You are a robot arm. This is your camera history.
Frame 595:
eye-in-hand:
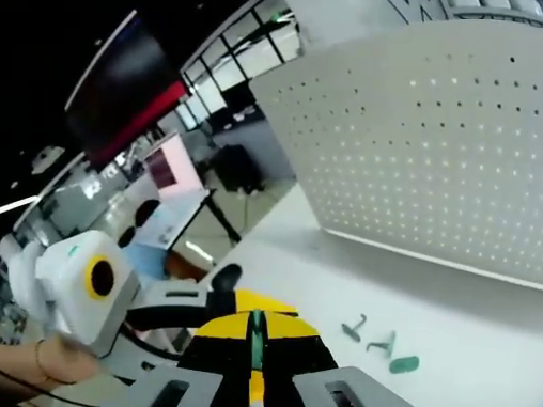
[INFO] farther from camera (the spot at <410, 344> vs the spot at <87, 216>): The spot at <87, 216>
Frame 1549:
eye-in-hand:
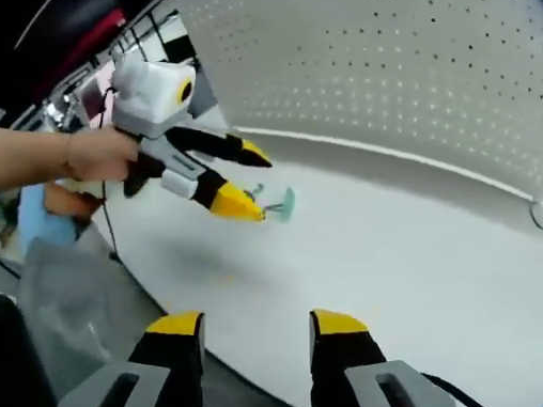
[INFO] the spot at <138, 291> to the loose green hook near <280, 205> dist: 10.1 inches
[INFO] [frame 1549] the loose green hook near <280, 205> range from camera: 12.8 inches
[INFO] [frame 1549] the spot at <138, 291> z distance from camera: 11.3 inches
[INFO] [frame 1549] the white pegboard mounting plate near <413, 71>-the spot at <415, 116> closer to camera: The white pegboard mounting plate near <413, 71>
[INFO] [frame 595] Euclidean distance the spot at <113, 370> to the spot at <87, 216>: 233.0 inches
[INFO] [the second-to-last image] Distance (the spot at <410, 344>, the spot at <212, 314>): 11.9 inches
